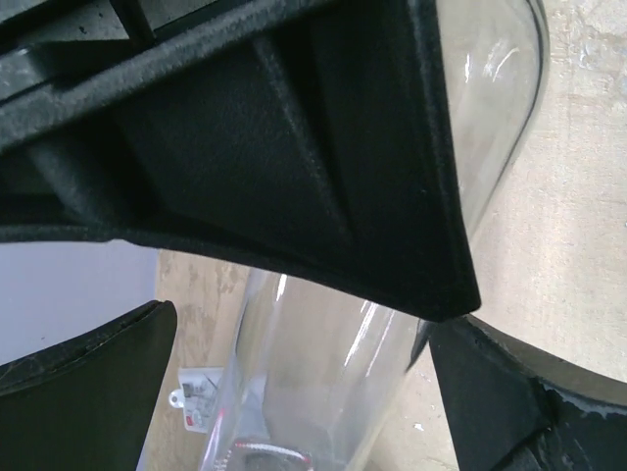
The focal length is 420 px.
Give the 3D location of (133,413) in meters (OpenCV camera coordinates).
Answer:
(-0.050, 0.050, 0.118)

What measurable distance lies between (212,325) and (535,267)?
40.1 centimetres

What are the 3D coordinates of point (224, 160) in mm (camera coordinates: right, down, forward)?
(-16, -13, 76)

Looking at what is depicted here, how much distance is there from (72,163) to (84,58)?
0.052 feet

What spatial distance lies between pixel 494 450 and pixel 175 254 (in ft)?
1.925

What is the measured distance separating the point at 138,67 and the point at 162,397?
2.185 feet

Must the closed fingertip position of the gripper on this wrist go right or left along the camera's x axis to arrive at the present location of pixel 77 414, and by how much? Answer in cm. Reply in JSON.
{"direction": "left", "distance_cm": 4.6}

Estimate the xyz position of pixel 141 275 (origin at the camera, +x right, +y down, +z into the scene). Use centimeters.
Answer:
(-26.9, 6.2, 66.2)

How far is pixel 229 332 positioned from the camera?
520 millimetres

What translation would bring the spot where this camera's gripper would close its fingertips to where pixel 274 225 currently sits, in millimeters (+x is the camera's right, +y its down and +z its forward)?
(-3, -28, -64)

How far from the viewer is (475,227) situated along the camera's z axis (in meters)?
0.279

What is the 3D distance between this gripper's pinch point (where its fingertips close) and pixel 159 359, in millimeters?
49

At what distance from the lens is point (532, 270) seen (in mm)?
281

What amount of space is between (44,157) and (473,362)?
10.0 cm

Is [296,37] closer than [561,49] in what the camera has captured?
Yes

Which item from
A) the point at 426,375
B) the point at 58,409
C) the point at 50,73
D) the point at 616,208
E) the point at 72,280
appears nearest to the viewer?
the point at 50,73

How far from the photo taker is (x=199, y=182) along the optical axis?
7.8 cm

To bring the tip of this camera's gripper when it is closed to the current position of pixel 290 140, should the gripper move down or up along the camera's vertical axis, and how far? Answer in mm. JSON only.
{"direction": "up", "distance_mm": 43}

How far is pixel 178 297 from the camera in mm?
612

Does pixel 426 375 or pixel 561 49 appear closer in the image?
pixel 561 49

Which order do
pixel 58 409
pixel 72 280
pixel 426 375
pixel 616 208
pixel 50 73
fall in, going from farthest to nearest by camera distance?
pixel 72 280 → pixel 426 375 → pixel 616 208 → pixel 58 409 → pixel 50 73

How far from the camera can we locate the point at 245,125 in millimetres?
73

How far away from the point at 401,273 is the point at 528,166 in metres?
0.237

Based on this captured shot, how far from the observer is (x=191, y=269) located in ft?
1.932

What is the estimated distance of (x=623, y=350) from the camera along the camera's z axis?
0.798ft

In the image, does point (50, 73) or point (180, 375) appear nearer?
point (50, 73)

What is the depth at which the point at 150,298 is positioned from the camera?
67.1cm
